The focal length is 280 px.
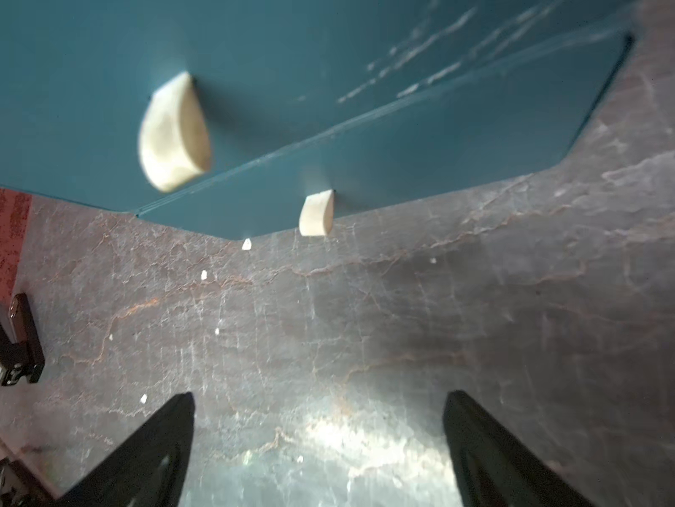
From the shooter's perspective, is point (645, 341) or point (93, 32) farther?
point (645, 341)

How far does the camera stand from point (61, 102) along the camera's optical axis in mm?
63

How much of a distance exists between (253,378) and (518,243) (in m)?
0.16

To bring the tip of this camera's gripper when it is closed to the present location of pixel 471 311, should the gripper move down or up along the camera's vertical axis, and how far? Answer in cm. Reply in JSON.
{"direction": "up", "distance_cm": 2.5}

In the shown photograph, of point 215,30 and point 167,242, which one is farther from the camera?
point 167,242

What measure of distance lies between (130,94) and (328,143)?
0.179ft

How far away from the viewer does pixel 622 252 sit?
115 millimetres

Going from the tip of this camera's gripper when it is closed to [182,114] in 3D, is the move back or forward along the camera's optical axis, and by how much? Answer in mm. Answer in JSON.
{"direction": "back", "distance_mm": 38}

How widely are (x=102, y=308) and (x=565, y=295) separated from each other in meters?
0.38

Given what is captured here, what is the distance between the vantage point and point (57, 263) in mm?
355

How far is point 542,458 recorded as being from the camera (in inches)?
4.60

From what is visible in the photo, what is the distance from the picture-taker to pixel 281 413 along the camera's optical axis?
0.17m

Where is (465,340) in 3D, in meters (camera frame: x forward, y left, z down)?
(0.133, -0.057, 0.036)

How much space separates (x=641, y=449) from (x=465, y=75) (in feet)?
0.43

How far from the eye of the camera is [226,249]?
20.9 centimetres

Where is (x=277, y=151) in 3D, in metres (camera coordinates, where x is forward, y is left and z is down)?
(0.095, 0.021, -0.032)

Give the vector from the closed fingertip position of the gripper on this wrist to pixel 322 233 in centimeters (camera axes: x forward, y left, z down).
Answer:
(2.8, -0.1, -5.8)

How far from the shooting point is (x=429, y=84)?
73mm

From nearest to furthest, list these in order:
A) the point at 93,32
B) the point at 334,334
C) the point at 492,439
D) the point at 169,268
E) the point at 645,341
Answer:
the point at 93,32 < the point at 492,439 < the point at 645,341 < the point at 334,334 < the point at 169,268

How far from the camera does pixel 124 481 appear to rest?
0.06 m

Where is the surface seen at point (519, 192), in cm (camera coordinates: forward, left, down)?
(13.2, -7.9, -2.5)

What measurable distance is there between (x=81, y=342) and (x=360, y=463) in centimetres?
33.5

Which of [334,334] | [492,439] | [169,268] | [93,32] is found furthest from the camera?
[169,268]

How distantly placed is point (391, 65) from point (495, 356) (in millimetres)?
115

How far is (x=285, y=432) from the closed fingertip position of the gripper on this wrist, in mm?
90

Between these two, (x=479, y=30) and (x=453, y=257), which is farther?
(x=453, y=257)

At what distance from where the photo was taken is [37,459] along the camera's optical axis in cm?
30.6
